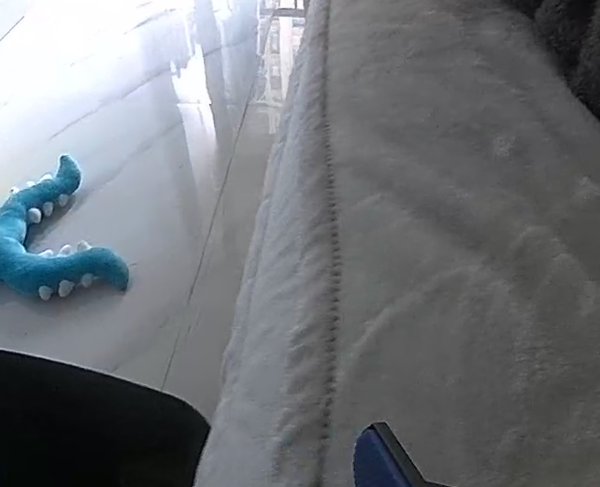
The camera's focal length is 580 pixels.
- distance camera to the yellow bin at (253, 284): not in this picture
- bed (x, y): (502, 303)
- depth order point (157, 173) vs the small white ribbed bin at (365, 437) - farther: not in this picture
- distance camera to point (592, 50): 24.9 cm
